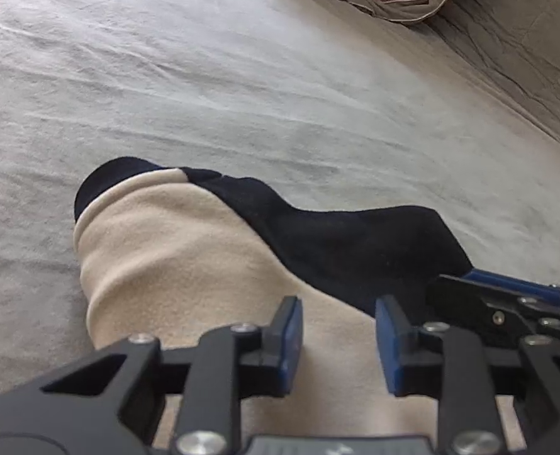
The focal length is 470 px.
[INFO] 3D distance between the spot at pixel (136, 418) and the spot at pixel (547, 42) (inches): 38.5
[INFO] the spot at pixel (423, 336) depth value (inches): 4.2
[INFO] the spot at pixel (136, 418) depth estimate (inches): 3.1
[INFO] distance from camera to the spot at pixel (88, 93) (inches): 12.0
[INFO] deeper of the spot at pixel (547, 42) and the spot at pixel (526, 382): spot at pixel (547, 42)
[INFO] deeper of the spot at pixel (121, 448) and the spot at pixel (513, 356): spot at pixel (513, 356)
